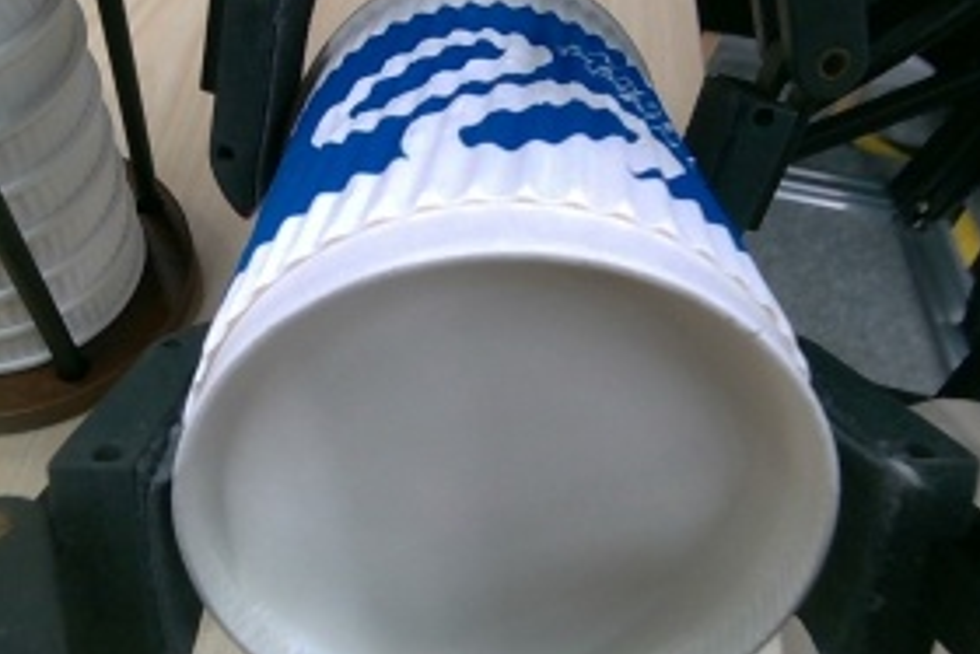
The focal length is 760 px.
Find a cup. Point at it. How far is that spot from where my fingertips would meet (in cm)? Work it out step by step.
Where the fingertips would meet: pixel (468, 372), depth ≈ 11.4 cm
Cup: pixel (509, 452), depth ≈ 6.7 cm
Ahead = object depth − fingertip depth = 6.7 − 11.4 = -4.7 cm
Right of the fingertips ≈ 0.0 cm
Down from the fingertips ≈ 0.4 cm
Straight-line distance = √(ahead² + right² + down²) = √((-4.7)² + 0.0² + 0.4²) = 4.7 cm
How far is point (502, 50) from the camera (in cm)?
8.1
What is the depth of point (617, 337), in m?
0.06
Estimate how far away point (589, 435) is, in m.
0.07
